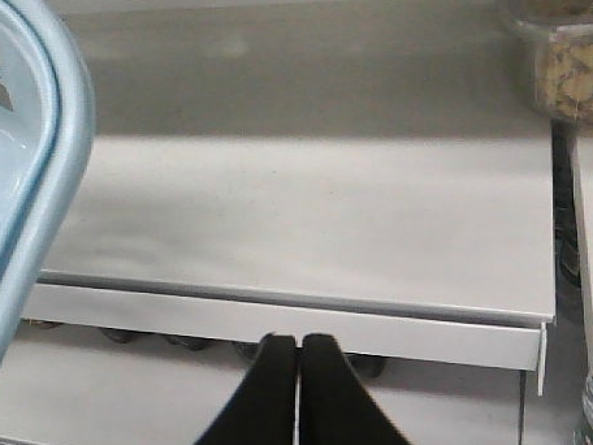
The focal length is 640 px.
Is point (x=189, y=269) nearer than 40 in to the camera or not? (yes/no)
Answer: yes
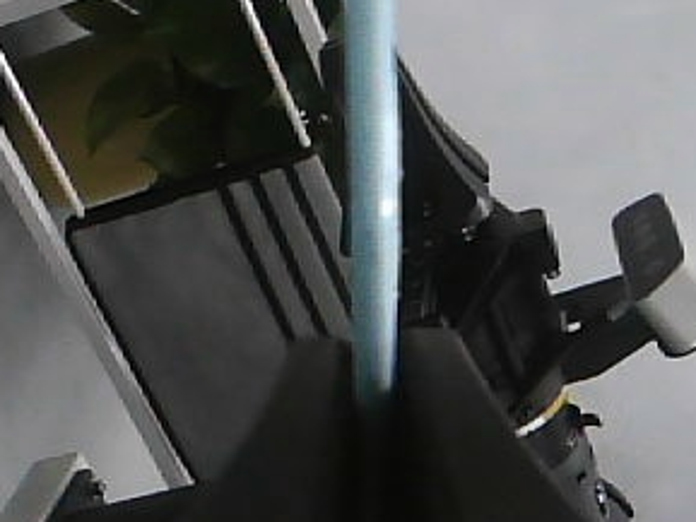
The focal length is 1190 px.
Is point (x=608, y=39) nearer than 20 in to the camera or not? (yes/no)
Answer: no
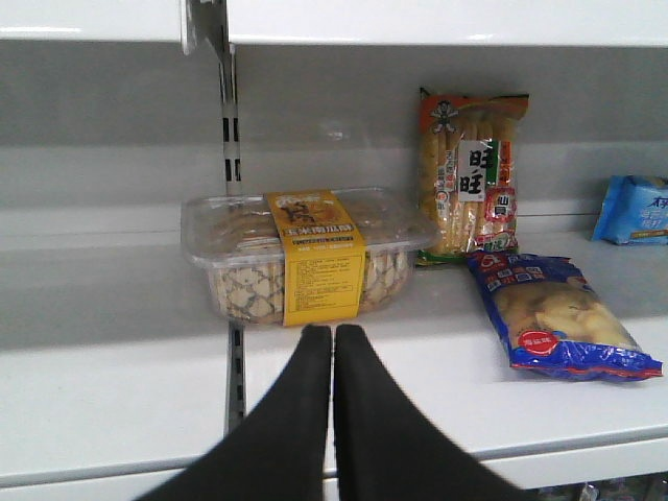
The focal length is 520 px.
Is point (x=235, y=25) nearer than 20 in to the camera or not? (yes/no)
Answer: yes
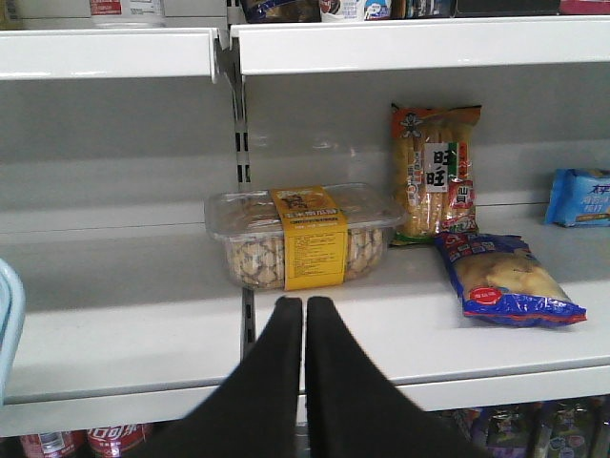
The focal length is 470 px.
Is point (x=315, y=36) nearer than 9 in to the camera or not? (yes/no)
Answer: no
